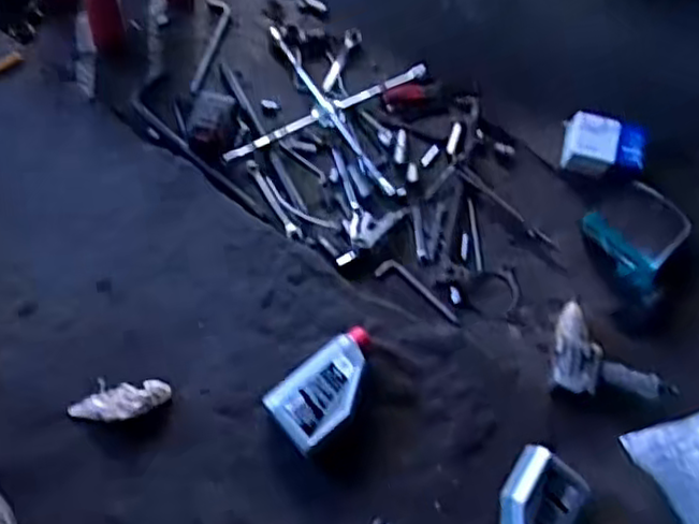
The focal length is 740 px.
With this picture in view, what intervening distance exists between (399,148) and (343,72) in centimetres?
22.5

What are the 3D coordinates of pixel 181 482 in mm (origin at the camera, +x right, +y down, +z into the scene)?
(-306, 403, 1337)

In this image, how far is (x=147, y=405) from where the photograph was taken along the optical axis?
1305 millimetres

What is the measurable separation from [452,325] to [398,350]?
14.9cm

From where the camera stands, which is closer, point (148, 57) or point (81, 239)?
point (81, 239)

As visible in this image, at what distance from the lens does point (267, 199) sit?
5.119ft

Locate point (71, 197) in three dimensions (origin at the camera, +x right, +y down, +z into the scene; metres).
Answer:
(-0.586, -0.137, 1.532)

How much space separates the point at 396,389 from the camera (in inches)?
55.14

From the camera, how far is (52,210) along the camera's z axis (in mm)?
1519

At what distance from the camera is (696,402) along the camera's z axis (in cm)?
158.8

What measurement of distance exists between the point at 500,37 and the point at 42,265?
122.6 cm

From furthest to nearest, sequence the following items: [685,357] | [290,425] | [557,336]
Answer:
[685,357] > [557,336] > [290,425]

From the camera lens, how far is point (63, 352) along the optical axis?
1.420 meters

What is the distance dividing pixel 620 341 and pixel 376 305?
1.621 feet

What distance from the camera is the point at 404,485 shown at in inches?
54.18

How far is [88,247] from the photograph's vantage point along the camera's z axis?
151.3 cm

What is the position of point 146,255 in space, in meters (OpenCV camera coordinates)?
(-0.422, -0.015, 1.518)

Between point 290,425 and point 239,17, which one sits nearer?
point 290,425

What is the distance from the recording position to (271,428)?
1390 millimetres

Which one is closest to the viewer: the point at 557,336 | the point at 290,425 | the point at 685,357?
the point at 290,425

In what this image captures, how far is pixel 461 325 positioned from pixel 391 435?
0.861ft

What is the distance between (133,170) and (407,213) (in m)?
0.589
